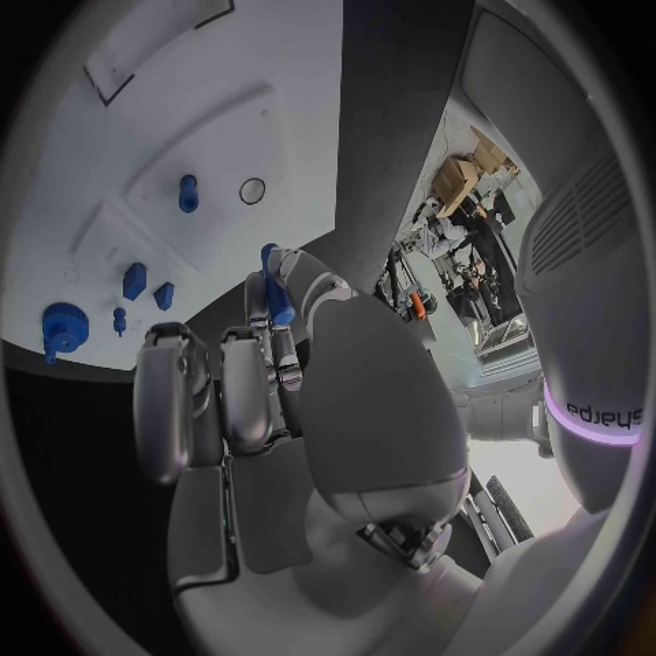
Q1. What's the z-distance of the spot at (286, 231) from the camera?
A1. 19.1 cm

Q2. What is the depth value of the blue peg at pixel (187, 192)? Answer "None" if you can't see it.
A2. 8.3 cm

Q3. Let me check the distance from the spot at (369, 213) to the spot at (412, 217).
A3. 240.4 cm

